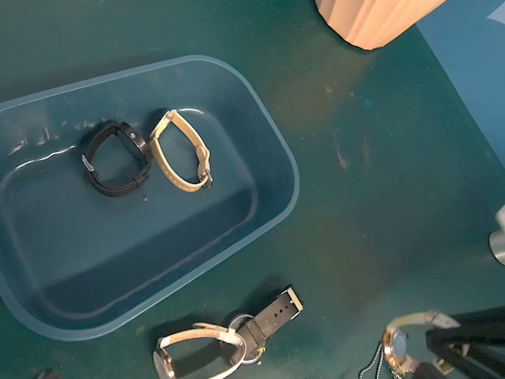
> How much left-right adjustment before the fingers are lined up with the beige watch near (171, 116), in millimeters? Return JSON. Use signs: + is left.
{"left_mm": 60}
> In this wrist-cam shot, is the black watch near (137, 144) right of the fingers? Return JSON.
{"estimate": false}
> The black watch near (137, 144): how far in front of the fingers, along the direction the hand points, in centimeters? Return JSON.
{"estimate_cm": 21}
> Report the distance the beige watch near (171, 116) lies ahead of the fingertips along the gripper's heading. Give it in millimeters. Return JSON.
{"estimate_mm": 241}
